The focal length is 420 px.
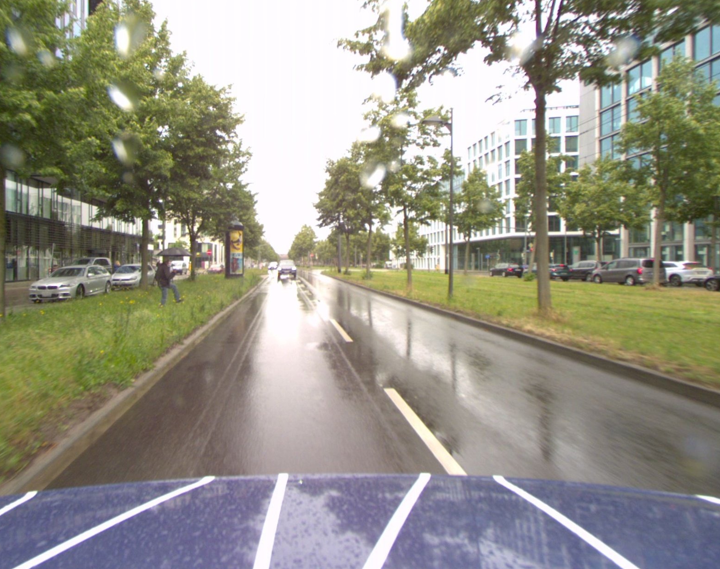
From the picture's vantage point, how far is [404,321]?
12.4 meters

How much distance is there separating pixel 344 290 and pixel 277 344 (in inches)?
673

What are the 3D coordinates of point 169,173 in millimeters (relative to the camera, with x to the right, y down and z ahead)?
(-7324, -4228, 14806)

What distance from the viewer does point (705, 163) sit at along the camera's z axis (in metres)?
20.2

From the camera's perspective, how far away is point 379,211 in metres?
28.3

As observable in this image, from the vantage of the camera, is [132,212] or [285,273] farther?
[285,273]

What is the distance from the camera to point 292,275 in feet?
133

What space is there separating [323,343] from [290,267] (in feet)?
105

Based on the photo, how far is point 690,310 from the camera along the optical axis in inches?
602

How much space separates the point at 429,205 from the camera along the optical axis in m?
17.4

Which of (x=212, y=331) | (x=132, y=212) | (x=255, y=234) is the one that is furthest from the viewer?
(x=255, y=234)

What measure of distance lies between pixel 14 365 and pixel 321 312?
32.6 ft

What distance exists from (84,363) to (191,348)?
117 inches

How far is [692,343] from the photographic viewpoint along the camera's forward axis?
9352 mm

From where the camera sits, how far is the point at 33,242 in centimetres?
2730

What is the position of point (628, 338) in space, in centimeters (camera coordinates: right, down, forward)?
(533, 106, 987)

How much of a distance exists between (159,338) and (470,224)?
3545 cm

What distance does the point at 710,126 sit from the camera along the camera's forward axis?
2115 cm

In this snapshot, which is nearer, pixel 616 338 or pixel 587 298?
pixel 616 338

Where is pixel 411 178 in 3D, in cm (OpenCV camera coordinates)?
(189, -427, 1733)

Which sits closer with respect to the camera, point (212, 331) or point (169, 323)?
point (169, 323)

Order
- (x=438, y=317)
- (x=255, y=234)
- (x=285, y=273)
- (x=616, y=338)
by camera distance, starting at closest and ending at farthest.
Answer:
(x=616, y=338) → (x=438, y=317) → (x=285, y=273) → (x=255, y=234)

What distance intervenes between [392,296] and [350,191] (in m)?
11.4
